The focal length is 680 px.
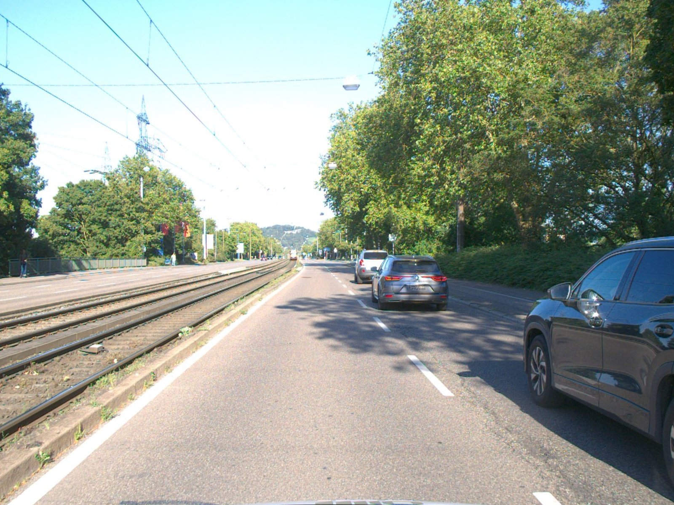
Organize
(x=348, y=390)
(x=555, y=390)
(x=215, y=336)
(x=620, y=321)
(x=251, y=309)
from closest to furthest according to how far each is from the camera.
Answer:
(x=620, y=321)
(x=555, y=390)
(x=348, y=390)
(x=215, y=336)
(x=251, y=309)

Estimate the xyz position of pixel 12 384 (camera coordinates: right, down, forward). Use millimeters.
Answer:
(-4490, 1739, 9408)

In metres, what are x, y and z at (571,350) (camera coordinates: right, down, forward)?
(2.14, 0.86, 6.24)

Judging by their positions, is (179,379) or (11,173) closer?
(179,379)

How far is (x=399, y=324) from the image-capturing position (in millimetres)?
14489

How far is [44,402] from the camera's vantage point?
326 inches

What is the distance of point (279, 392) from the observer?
24.2 feet

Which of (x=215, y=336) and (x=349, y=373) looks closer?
(x=349, y=373)

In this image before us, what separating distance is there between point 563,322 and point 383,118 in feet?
152

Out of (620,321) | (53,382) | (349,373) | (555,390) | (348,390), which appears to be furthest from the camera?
(53,382)

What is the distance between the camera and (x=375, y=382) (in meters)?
8.03

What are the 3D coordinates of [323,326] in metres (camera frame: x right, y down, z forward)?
(-0.28, 1.46, 14.11)

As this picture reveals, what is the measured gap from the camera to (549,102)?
86.8ft

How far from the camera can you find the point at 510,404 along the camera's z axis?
702 centimetres

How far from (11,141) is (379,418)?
46874 millimetres

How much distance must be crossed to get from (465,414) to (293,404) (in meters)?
1.72

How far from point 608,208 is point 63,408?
745 inches

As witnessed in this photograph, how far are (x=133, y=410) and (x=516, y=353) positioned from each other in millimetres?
6184

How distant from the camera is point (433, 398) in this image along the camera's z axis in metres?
7.20

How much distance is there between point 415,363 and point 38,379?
544cm

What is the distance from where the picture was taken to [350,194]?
257ft

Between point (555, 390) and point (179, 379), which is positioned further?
point (179, 379)

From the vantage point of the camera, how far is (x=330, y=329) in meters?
13.5
